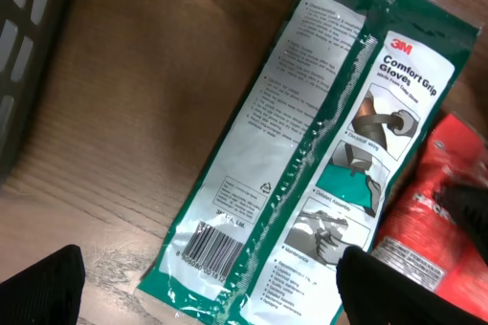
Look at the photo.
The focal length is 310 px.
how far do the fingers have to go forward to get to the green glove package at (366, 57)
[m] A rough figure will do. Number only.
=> 0.17
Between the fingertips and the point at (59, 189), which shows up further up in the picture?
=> the point at (59, 189)
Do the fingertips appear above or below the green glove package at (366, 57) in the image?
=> below
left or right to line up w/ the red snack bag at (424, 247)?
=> right
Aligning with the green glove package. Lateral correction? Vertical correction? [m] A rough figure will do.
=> 0.12 right / 0.04 up
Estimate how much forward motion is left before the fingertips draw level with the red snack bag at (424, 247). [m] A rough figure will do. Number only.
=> 0.09
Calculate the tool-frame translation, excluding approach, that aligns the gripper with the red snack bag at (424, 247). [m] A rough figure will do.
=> 0.15 right / 0.08 down
